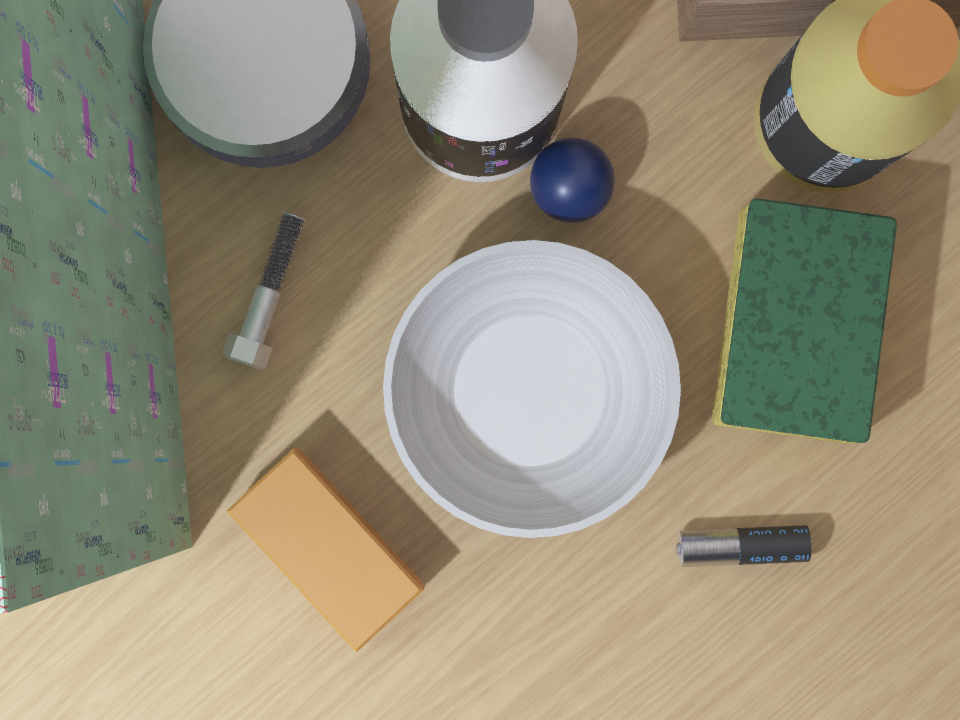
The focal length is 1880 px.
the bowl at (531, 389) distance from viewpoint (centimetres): 73.6
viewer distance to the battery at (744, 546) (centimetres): 72.3
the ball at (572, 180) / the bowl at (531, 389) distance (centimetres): 8.4
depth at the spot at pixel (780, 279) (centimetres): 71.0
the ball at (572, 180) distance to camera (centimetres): 71.1
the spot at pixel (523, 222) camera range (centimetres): 74.3
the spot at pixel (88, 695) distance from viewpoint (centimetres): 73.2
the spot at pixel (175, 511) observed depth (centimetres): 70.1
